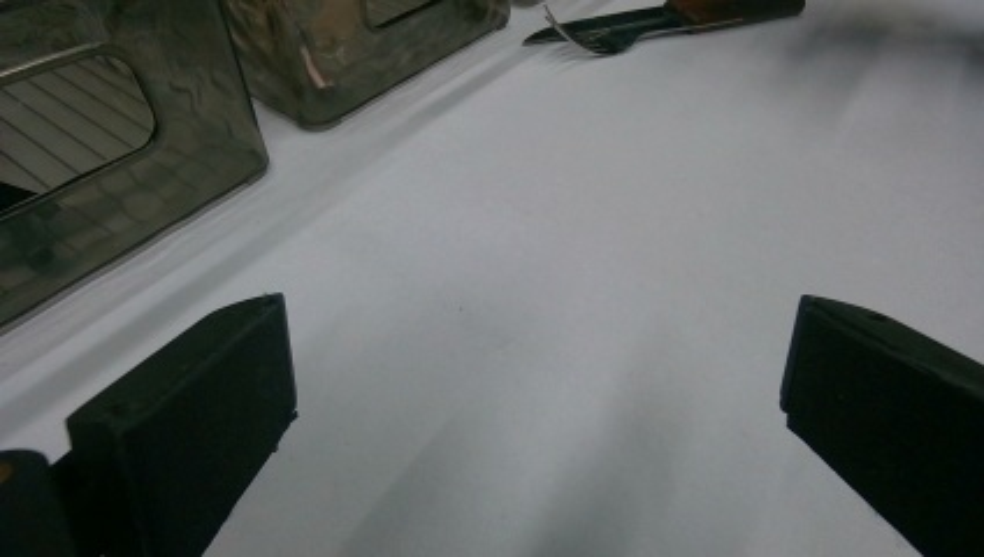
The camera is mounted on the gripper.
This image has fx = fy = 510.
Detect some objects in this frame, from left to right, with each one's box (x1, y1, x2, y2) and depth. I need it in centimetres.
transparent gray plastic bin: [0, 0, 267, 323], 20.5 cm
transparent gray plastic bin: [223, 0, 511, 128], 19.2 cm
metal fork: [545, 5, 743, 56], 28.3 cm

